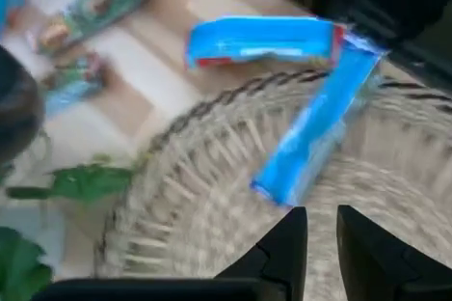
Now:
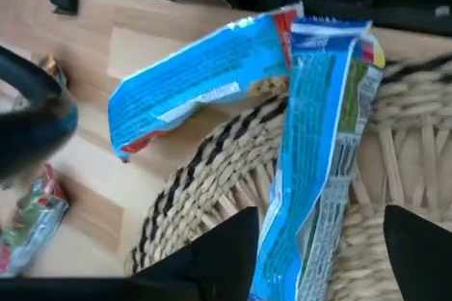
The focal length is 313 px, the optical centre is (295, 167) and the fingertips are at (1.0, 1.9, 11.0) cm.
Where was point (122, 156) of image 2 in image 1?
[188, 65]
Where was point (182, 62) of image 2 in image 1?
[271, 24]
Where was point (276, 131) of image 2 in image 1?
[306, 90]
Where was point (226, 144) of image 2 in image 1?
[268, 86]
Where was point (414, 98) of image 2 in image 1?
[390, 100]
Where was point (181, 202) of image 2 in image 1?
[217, 113]
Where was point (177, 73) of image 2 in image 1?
[263, 29]
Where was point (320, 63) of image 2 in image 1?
[354, 61]
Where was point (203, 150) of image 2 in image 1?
[249, 84]
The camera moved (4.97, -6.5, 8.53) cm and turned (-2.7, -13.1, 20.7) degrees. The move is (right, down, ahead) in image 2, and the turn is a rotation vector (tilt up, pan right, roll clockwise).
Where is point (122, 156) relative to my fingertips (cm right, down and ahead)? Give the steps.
Match in image 1: (188, 65)
Lens distortion: small
Corrected for the turn = (188, 65) rotated by (2.7, 13.1, -20.7) degrees = (231, 86)
Parallax in x = 231 - 122 = 109 px
Pixels from centre = 231 - 295 = -64 px
Depth = (focal length * move right - pixels from centre * move ahead) / parallax = (313 * 4.97 - (-64) * 8.53) / 109 = (1555.61 - (-545.92)) / 109 = 2101.53 / 109 = 19.3 cm
Right of the camera = (x - centre x) * depth / focal length = (122 - 295) * 19.3 / 313 = -10.7 cm
Down from the camera = (y - centre y) * depth / focal length = (156 - 167) * 19.3 / 313 = -0.7 cm
From the fingertips = (right, down, depth) - fingertips = (-10.7, -0.7, 19.3) - (1.0, 1.9, 11.0) = (-11.7, -2.6, 8.3) cm
Between the fingers? no
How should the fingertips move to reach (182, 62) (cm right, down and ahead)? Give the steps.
Match in image 1: (271, 24)
Lens distortion: small
Corrected for the turn = (271, 24) rotated by (2.7, 13.1, -20.7) degrees = (289, 13)
Parallax in x = 289 - 182 = 107 px
Pixels from centre = 289 - 295 = -6 px
Depth = (focal length * move right - pixels from centre * move ahead) / parallax = (313 * 4.97 - (-6) * 8.53) / 107 = (1555.61 - (-51.18)) / 107 = 1606.79 / 107 = 15.0 cm
Right of the camera = (x - centre x) * depth / focal length = (182 - 295) * 15.0 / 313 = -5.4 cm
Down from the camera = (y - centre y) * depth / focal length = (62 - 167) * 15.0 / 313 = -5.0 cm
From the fingertips = (right, down, depth) - fingertips = (-5.4, -5.0, 15.0) - (1.0, 1.9, 11.0) = (-6.4, -6.9, 4.0) cm
Between the fingers? no
